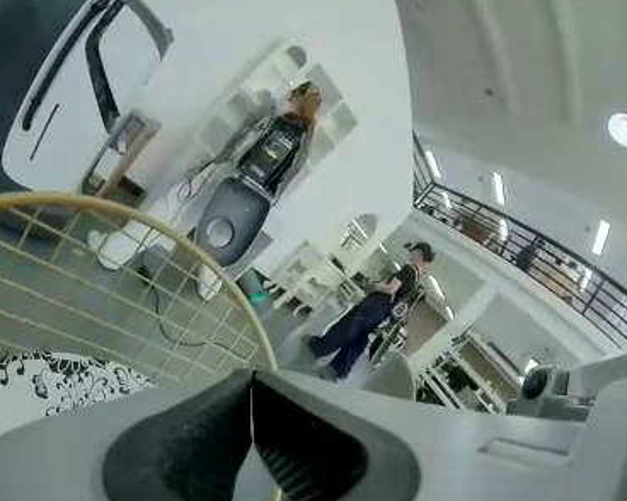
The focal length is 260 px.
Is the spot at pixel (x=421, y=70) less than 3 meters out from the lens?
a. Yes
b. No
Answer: b.
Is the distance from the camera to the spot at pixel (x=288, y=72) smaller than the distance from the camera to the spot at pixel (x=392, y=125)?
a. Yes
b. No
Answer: a.
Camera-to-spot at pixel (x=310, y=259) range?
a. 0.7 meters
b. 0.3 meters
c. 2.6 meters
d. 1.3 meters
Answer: c.
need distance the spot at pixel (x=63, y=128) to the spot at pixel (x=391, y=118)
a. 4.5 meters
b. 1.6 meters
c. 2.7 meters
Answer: c.
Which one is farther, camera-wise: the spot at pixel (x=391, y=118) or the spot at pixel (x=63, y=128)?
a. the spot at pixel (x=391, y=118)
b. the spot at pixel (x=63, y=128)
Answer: a.
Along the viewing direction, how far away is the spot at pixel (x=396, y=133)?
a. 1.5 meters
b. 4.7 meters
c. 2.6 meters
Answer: c.
